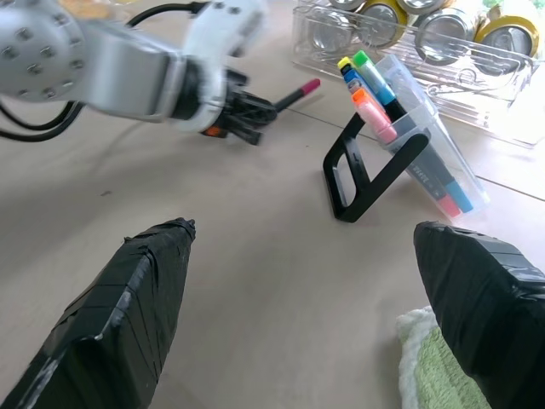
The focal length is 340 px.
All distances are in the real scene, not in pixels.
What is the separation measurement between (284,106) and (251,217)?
163 mm

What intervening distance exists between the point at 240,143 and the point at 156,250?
0.831 ft

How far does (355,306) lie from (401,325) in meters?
0.031

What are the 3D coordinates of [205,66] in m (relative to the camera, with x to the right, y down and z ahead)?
(-0.045, -0.098, 0.235)

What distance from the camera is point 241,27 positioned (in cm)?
23.2

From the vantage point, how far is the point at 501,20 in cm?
32.6

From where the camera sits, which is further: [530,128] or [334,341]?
[530,128]

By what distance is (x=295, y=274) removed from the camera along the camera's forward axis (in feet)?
0.733

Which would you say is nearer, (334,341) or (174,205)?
(334,341)

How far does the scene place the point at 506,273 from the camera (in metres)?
0.064

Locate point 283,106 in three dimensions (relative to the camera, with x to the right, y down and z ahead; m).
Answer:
(0.016, -0.106, 0.365)

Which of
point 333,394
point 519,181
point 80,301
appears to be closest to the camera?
point 80,301

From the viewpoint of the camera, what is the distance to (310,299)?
0.211m

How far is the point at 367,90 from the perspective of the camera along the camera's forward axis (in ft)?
0.734

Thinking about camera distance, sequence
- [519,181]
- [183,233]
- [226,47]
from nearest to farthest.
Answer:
[183,233] < [226,47] < [519,181]

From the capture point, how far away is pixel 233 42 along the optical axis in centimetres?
23.5

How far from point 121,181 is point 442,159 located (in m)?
0.249

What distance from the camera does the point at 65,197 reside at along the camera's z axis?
0.843 feet

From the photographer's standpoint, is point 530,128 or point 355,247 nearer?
point 355,247

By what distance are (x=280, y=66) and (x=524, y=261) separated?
427 mm

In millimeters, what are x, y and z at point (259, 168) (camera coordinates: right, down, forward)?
(-9, -32, 298)

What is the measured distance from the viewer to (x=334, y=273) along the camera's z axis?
225 millimetres

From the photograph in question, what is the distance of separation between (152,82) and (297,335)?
0.596ft
